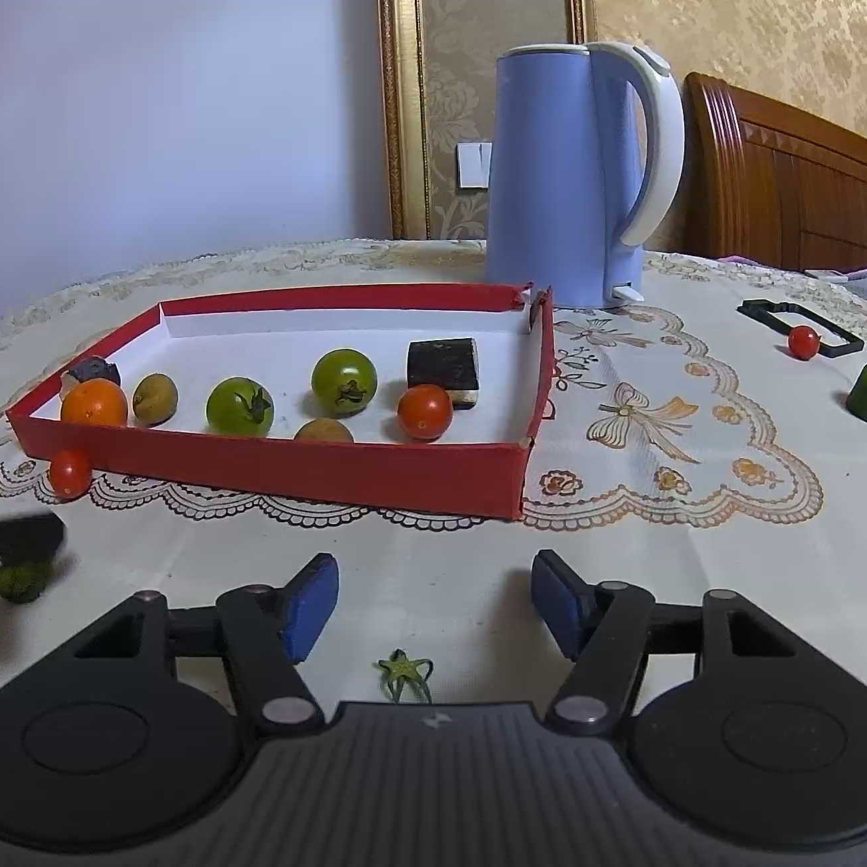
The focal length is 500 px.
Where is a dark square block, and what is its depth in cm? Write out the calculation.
Pixel: (443, 369)
Opposite edges: (407, 374), (478, 374)
Apparent span = 478 - 407 = 71 px
Actual span ≈ 3.5 cm
Distance from the camera = focal length * actual span / apparent span = 500 * 3.5 / 71 = 24.6 cm
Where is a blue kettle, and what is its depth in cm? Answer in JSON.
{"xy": [565, 179], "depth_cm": 34.7}
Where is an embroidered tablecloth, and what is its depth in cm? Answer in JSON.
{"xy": [674, 533], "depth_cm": 17.9}
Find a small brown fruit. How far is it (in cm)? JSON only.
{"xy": [154, 398], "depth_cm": 25.6}
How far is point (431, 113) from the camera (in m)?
0.774
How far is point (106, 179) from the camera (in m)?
0.819
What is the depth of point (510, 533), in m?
0.187
